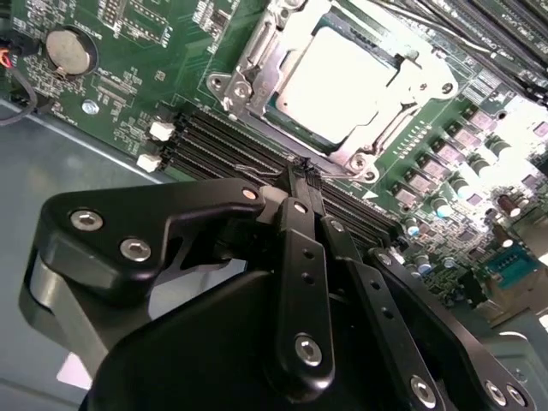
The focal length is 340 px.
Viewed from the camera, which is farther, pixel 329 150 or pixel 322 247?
pixel 329 150

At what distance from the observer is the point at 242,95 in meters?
0.162

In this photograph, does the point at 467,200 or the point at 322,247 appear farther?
the point at 467,200

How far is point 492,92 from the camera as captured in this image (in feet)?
0.516

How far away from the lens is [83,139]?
0.183 m

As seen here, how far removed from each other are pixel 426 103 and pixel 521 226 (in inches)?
3.82

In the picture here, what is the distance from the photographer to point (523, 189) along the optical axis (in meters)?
0.184

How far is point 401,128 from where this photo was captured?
164 millimetres

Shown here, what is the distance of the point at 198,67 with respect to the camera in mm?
162

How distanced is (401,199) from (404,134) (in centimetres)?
3.6

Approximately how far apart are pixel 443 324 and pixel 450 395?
0.061 ft

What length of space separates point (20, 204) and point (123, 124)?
9.2cm

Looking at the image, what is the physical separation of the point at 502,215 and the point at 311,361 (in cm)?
18.3

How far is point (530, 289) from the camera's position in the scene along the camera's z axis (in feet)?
0.638

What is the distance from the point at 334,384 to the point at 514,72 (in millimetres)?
157

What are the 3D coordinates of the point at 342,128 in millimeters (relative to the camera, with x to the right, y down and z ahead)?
(34, -37, 165)

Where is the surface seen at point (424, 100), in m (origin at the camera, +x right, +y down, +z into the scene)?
(0.070, -0.048, 0.156)

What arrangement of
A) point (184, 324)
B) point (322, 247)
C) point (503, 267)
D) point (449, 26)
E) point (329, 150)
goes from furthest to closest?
point (503, 267), point (329, 150), point (449, 26), point (322, 247), point (184, 324)

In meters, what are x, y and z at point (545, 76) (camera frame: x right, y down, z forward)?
(0.120, -0.056, 0.147)

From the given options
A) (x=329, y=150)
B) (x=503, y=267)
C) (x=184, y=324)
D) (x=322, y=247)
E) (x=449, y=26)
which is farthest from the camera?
(x=503, y=267)

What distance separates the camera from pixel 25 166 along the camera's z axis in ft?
0.578

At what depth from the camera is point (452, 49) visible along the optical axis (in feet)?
0.483

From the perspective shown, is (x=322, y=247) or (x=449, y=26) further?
(x=449, y=26)
